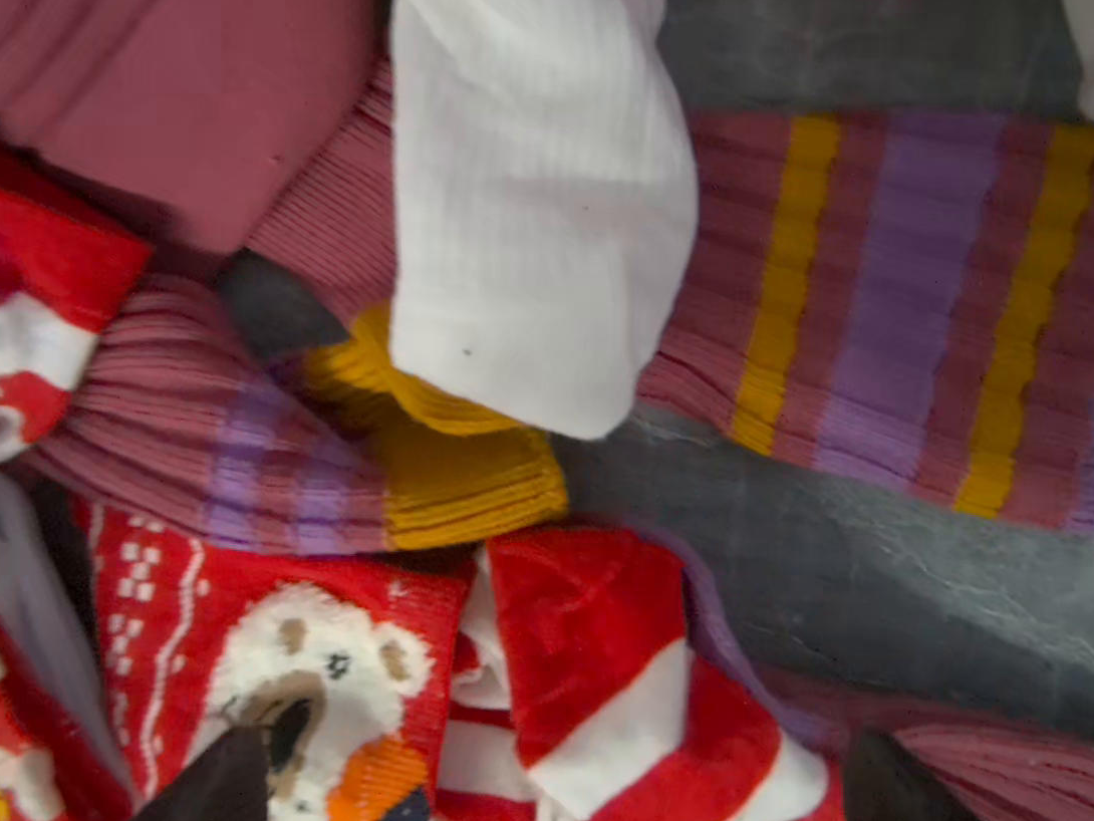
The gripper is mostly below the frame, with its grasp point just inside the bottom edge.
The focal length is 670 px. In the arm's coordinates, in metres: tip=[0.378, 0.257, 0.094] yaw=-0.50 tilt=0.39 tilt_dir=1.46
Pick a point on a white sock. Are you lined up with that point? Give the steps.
White sock: pixel (545, 166)
Where the gripper would land: (578, 654)
Offset right in the image ≈ -0.009 m
Offset up in the image ≈ 0.087 m
Image right, in the arm's axes = (cos(yaw), sin(yaw)) = (cos(-0.50), sin(-0.50)) = (0.878, -0.479)
Image up, in the arm's axes = (-sin(yaw), cos(yaw)) = (0.479, 0.878)
Move = offset right × image right + offset up × image up = -0.009 × (0.878, -0.479) + 0.087 × (0.479, 0.878) = (0.034, 0.081) m
New position = tip + move = (0.378, 0.257) + (0.034, 0.081) = (0.412, 0.338) m
Length of the move = √(0.034² + 0.081²) = 0.088 m
Lined up (within 0.02 m)? 0.088 ≥ 0.02, so no
